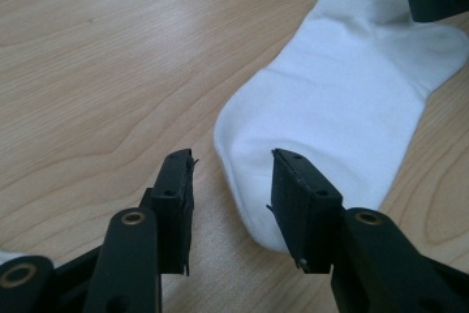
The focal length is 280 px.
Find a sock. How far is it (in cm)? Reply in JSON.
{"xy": [330, 106], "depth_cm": 14.1}
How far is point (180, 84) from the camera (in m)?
0.155
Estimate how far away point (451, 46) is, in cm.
16.8
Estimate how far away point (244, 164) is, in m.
0.110
